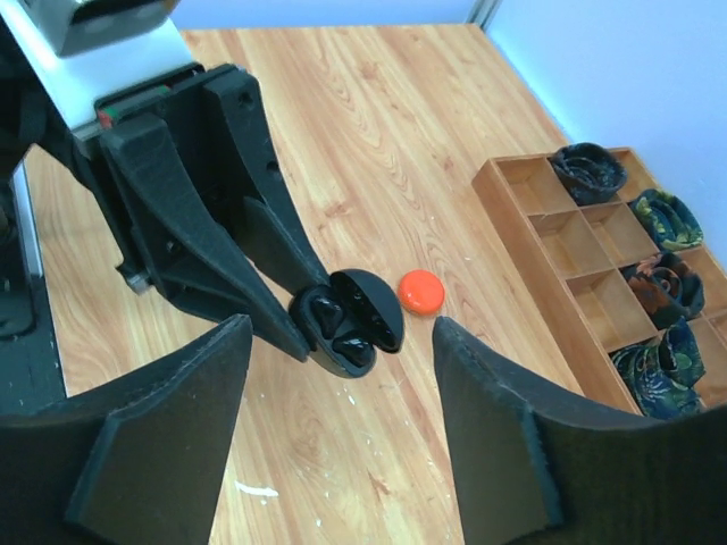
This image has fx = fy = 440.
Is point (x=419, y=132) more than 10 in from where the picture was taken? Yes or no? yes
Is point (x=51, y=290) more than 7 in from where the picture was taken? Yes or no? yes
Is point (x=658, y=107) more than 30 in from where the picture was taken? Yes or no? no
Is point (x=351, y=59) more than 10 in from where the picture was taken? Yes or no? yes
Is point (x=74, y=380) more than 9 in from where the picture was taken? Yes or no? yes
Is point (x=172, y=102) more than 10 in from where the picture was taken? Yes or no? no
